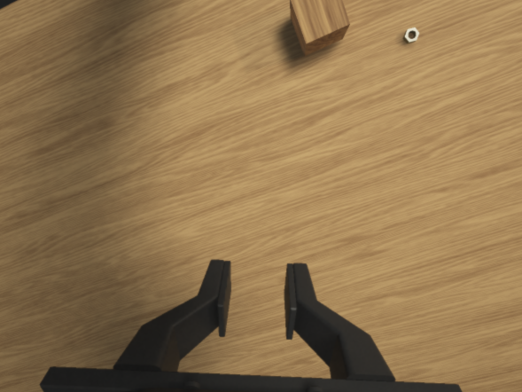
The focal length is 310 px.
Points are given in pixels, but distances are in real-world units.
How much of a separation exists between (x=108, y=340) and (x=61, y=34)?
1.323ft

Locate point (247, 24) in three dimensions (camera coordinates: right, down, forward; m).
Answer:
(-0.015, -0.191, 0.356)

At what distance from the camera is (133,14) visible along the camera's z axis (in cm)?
36.6

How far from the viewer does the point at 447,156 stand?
358 millimetres

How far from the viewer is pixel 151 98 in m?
0.38

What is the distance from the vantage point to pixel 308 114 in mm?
365

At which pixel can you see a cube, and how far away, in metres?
(318,19), 0.307 metres

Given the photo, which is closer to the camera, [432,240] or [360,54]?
[360,54]

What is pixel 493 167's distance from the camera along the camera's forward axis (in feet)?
1.17

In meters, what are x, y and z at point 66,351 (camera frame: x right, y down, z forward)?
(-0.282, 0.226, 0.451)

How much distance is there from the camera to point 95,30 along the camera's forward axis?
37.3 cm

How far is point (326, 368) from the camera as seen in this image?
416 mm

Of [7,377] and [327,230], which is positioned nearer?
[327,230]

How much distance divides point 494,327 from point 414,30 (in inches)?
14.27

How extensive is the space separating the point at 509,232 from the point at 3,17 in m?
0.65

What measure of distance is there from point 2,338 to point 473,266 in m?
0.65

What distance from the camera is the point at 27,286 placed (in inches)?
17.31

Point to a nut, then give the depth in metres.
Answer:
[413, 32], 0.338 metres

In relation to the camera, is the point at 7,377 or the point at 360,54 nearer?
the point at 360,54
